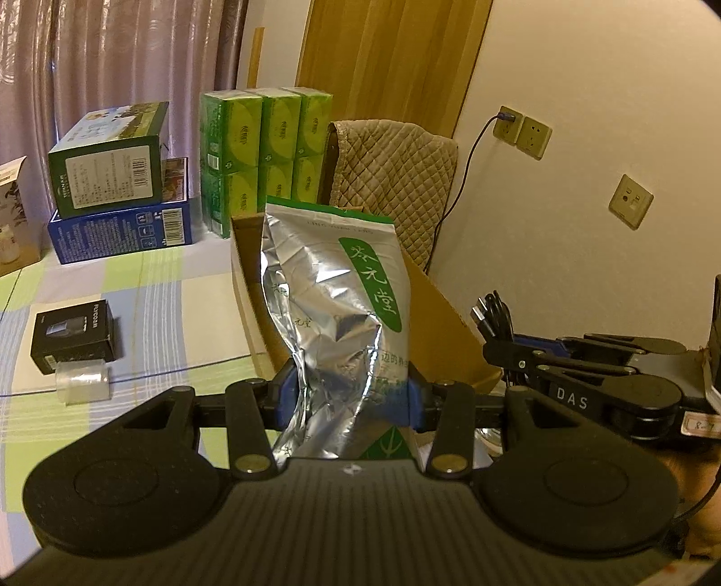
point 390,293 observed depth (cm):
14.4
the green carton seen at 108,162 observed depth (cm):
40.2
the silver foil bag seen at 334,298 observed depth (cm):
13.6
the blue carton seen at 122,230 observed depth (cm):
48.4
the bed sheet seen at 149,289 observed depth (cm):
47.2
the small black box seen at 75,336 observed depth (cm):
32.4
